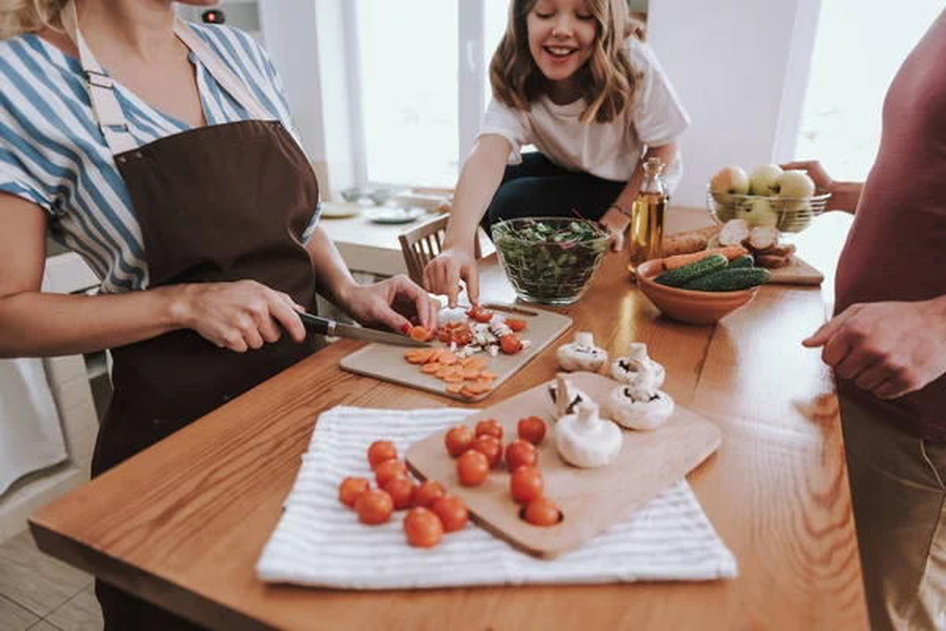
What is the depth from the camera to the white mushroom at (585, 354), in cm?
93.6
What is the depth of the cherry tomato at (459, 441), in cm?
69.2
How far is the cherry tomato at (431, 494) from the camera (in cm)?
62.0
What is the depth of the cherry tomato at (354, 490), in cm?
63.2
